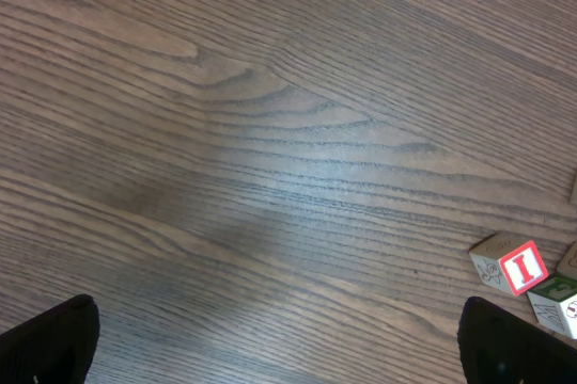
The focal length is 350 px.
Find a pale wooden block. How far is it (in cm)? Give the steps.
Pixel: (505, 256)
Edge pixels: (495, 235), (523, 291)
Size in pixels = √((523 − 495)² + (291 − 235)²) = 63 px
True size ≈ 4.3 cm
Depth = focal length × true size / size in pixels = 350 × 4.3 / 63 = 23.9 cm
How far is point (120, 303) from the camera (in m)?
0.23
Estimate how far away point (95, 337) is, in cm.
8.9
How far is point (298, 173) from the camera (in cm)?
24.8
